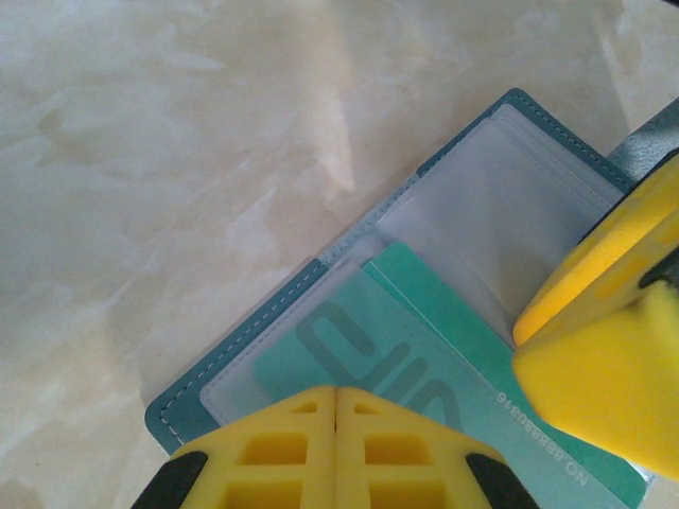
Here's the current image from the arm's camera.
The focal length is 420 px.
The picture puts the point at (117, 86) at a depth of 5 inches.
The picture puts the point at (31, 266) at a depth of 4 inches.
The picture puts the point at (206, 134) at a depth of 5 inches.
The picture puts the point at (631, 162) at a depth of 6 inches.
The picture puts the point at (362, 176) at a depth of 5 inches.
